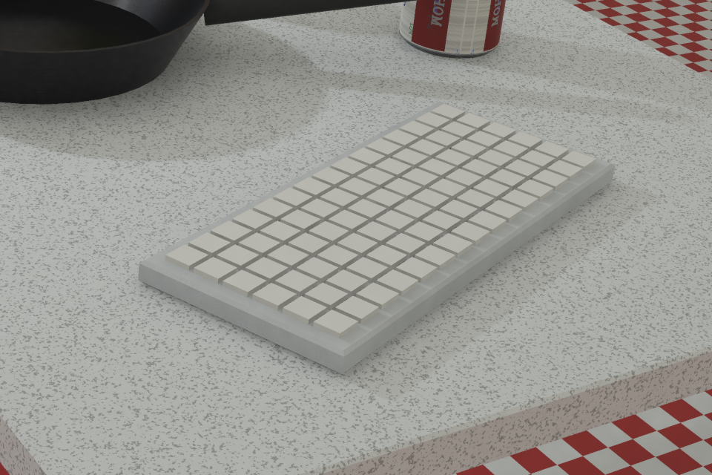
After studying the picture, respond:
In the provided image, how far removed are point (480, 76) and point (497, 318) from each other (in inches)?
13.05

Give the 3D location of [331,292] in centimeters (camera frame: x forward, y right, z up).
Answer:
(86.2, -1.2, -2.8)

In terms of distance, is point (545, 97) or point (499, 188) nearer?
point (499, 188)

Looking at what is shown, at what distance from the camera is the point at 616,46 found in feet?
4.152

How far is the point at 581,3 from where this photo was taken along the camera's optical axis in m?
3.889

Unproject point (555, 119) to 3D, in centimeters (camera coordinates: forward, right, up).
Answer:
(113.1, 13.4, 7.9)

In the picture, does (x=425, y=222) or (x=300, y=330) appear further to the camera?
(x=425, y=222)

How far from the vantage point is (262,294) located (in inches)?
33.57

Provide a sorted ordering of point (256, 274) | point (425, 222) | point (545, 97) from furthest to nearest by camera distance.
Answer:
point (545, 97)
point (425, 222)
point (256, 274)

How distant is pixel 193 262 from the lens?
2.866 ft

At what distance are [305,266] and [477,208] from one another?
0.422 ft

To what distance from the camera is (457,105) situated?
1.135 metres

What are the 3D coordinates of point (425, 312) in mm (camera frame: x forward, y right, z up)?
(881, 36, -39)

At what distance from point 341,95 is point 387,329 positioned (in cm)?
31.4

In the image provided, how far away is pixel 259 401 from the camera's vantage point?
2.617ft

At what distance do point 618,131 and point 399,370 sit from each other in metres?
0.356

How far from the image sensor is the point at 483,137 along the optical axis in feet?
3.449

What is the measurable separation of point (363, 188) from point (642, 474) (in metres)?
1.387

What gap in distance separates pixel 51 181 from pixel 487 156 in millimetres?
262

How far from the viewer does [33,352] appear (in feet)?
2.669

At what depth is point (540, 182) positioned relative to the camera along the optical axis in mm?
1006

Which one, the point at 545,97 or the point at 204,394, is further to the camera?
the point at 545,97

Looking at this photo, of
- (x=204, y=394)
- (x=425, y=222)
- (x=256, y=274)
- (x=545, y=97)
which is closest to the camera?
(x=204, y=394)
